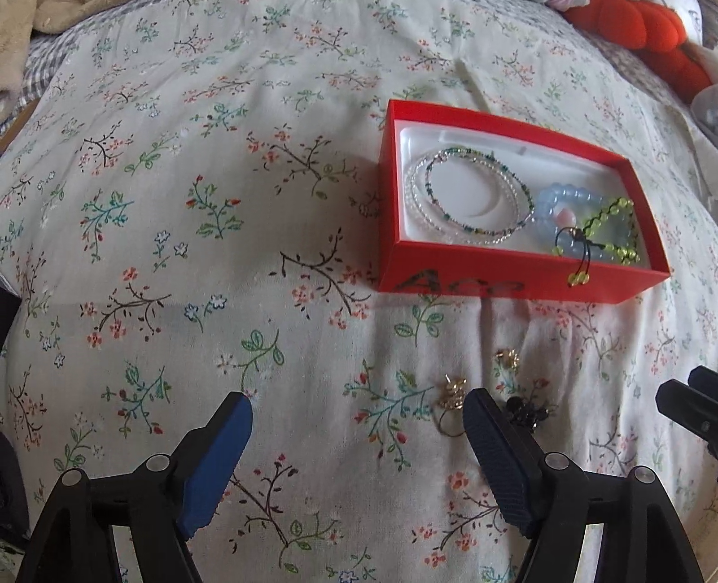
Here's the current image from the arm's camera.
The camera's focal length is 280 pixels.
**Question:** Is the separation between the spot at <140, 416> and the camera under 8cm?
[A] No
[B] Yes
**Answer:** [A]

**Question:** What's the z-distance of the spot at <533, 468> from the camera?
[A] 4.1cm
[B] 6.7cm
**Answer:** [B]

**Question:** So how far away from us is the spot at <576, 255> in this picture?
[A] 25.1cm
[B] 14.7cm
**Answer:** [B]

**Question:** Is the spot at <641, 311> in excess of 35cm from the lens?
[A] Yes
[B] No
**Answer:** [B]

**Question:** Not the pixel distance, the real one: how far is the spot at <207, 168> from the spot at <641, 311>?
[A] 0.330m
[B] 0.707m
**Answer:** [A]

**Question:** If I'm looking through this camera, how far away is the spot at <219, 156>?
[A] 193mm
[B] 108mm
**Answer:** [A]

